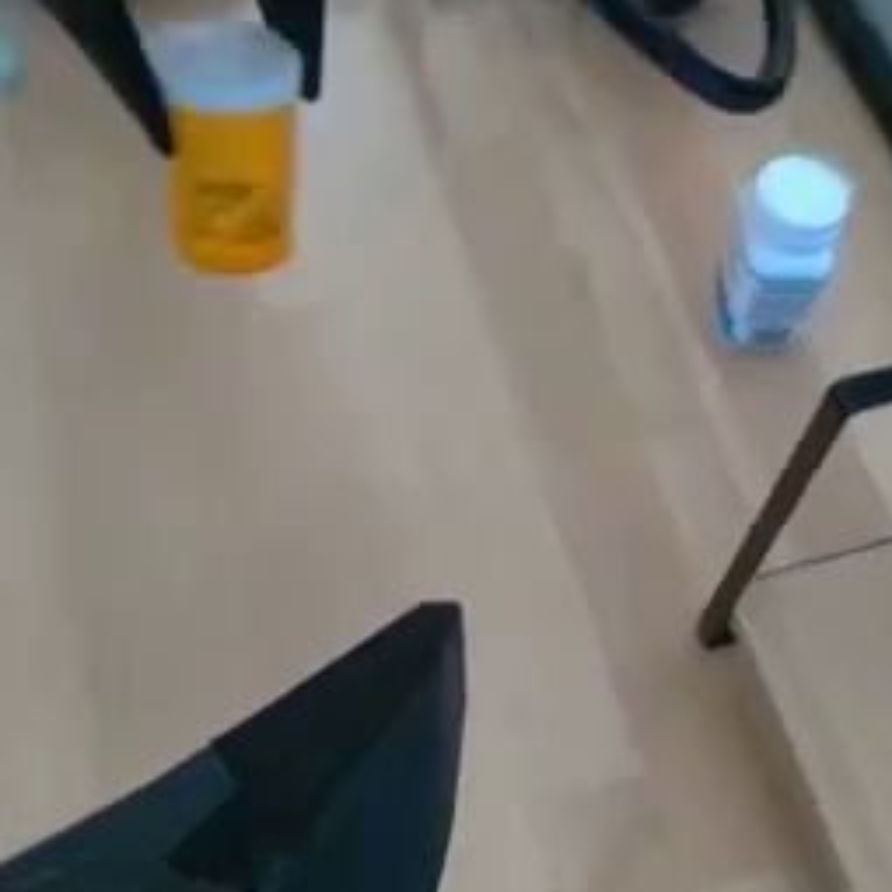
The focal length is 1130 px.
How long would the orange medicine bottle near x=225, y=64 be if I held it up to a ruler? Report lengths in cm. 7.6 cm
